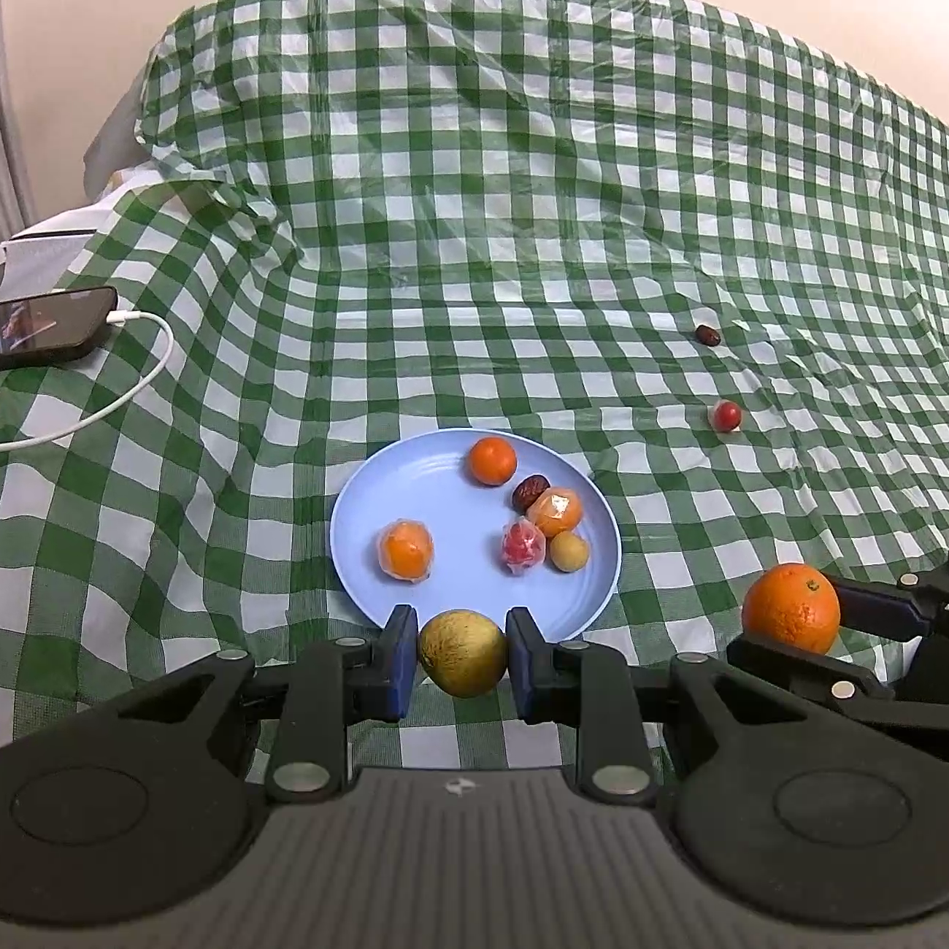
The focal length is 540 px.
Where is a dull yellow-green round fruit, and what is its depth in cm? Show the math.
Pixel: (462, 644)
Endpoints: (462, 609), (462, 697)
Size in the image = 697 - 609 = 88 px
True size: about 2.2 cm
Depth = focal length * true size / size in the image = 540 * 2.2 / 88 = 13.5 cm
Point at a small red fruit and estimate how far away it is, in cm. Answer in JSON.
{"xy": [725, 417], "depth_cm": 48.1}
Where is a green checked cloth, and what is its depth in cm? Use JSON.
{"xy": [417, 215], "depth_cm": 59.1}
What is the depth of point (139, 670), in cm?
21.2
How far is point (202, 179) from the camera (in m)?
0.407
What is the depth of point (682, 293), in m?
0.634
